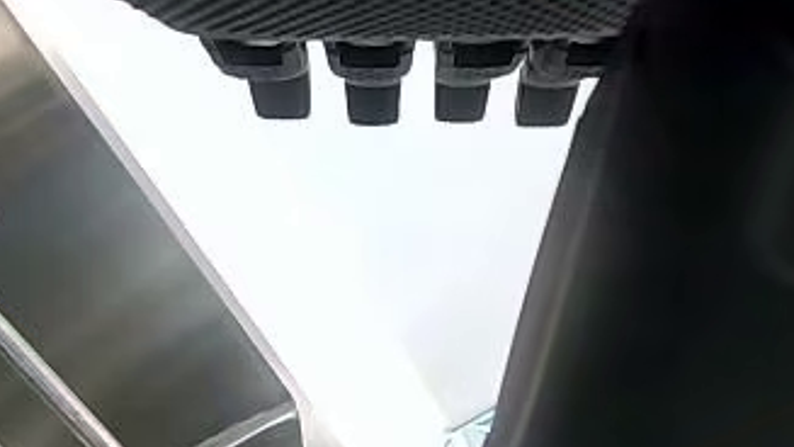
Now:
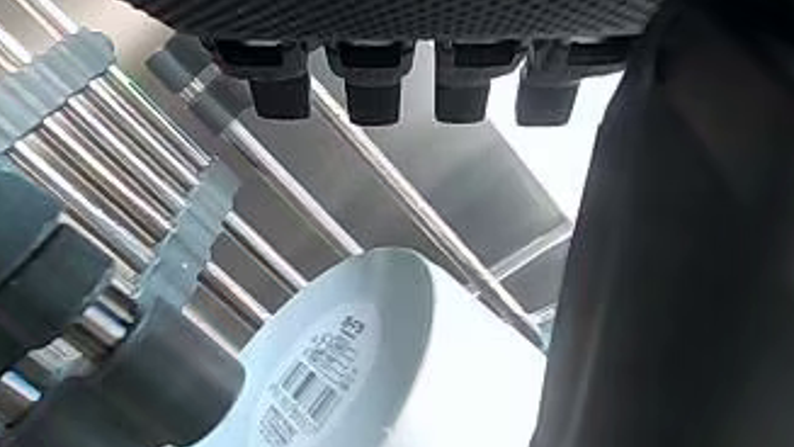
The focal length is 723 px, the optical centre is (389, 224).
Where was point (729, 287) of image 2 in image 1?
on the gripper
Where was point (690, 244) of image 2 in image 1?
on the gripper
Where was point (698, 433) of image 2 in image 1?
on the gripper
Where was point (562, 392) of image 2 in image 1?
on the gripper
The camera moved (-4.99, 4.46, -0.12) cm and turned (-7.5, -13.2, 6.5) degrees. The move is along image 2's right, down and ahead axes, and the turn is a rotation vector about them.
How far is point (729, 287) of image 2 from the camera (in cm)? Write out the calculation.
Same point in image 1: it moves with the camera, so can't triangulate
Estimated depth ≈ 4.9 cm
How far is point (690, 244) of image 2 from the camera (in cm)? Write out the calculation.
Same point in image 1: it moves with the camera, so can't triangulate
Estimated depth ≈ 5.0 cm
